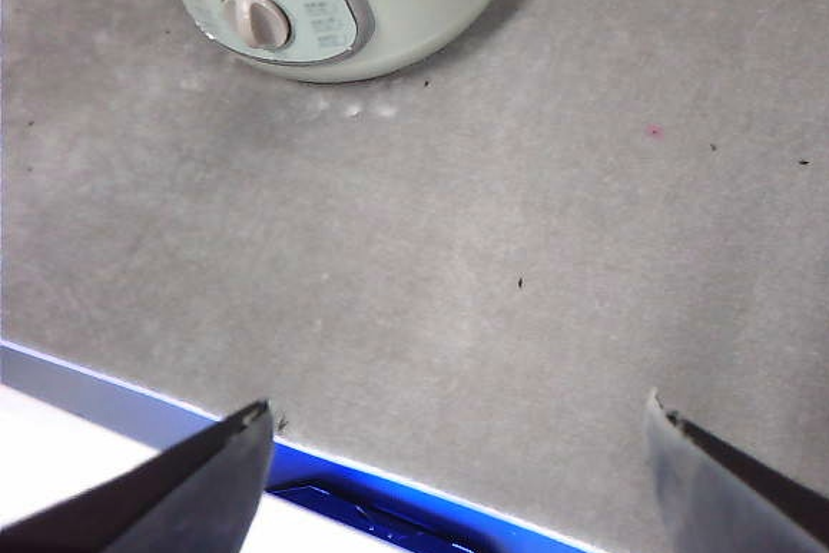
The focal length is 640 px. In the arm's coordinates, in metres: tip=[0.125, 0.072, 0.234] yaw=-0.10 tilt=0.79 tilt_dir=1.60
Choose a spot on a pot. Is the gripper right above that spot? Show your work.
Pot: at (358, 16)
Where the gripper would land: (517, 514)
Gap right in the picture ≈ -0.083 m
Gap up in the picture ≈ 0.262 m
Picture right, in the arm's axes = (cos(yaw), sin(yaw)) = (cos(-0.10), sin(-0.10)) = (0.995, -0.100)
Picture up, in the arm's axes = (-sin(yaw), cos(yaw)) = (0.100, 0.995)
Move = gap right * picture right + gap up * picture up = -0.083 * (0.995, -0.100) + 0.262 * (0.100, 0.995) = (-0.056, 0.269) m
Goal = tip + move = (0.125, 0.072) + (-0.056, 0.269) = (0.069, 0.341) m
Distance to move = sqrt((-0.056)^2 + 0.269^2) = 0.275 m
Lined up (within 0.02 m)? 0.275 >= 0.02, so no
